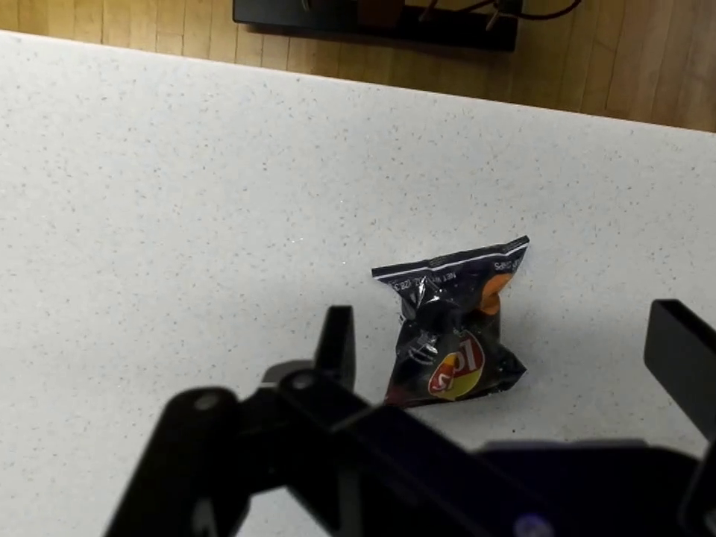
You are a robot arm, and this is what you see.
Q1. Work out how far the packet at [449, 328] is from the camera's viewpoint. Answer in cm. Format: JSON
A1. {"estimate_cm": 42.1}

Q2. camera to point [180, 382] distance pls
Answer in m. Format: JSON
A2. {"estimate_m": 0.492}

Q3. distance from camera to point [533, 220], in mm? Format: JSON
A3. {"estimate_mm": 461}

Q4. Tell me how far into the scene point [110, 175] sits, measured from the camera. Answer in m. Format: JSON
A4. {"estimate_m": 0.455}

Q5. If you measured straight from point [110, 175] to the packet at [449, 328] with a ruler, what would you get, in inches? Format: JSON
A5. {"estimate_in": 11.7}

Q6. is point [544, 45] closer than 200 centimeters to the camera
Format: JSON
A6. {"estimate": true}

